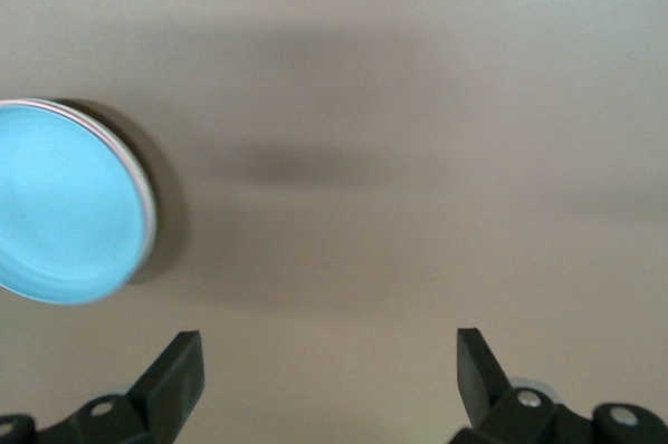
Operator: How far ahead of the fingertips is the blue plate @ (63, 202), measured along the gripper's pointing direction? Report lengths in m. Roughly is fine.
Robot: 0.27 m from the fingertips.
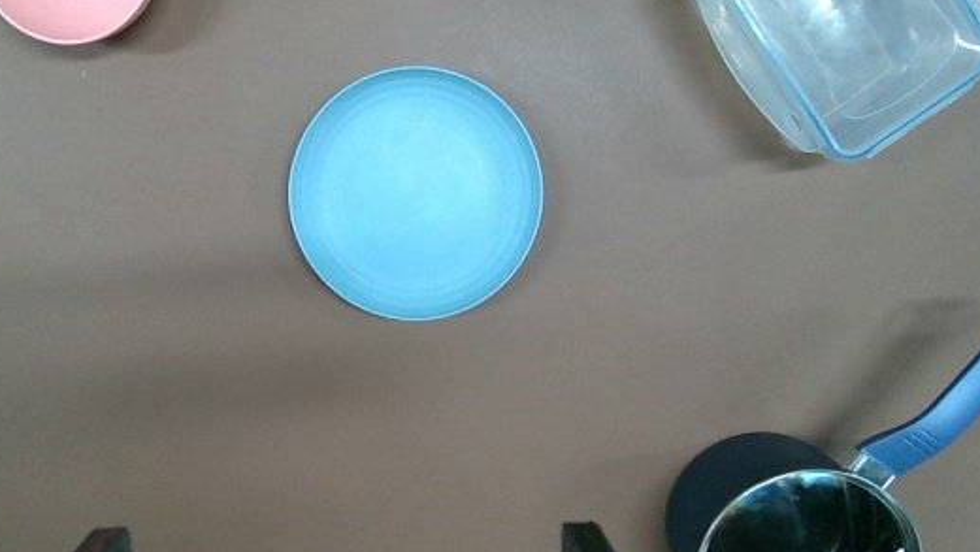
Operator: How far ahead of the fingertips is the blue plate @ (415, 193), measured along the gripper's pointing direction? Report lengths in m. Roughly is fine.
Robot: 0.44 m from the fingertips.
